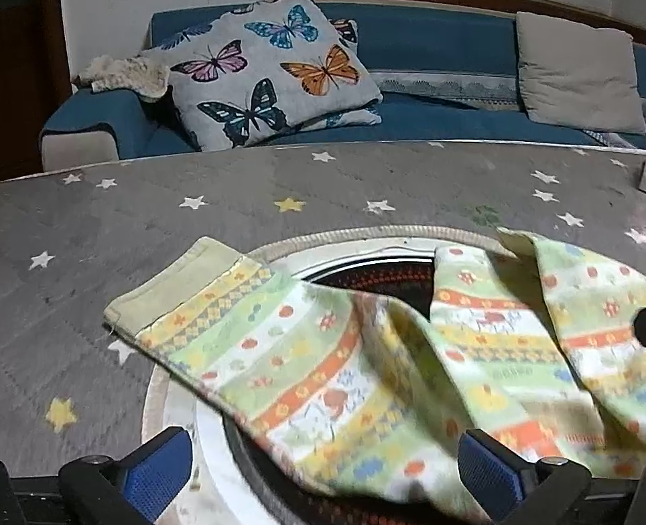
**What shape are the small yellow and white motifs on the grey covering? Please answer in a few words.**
Five-pointed stars

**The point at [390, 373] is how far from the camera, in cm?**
approximately 24.7 cm

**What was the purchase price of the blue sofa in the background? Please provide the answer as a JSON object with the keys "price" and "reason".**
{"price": null, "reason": "The purchase price of the sofa cannot be determined from the photo."}

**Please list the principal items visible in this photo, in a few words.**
Patterned cloth, grey covering, round mat, sofa, pillows, gripper fingers

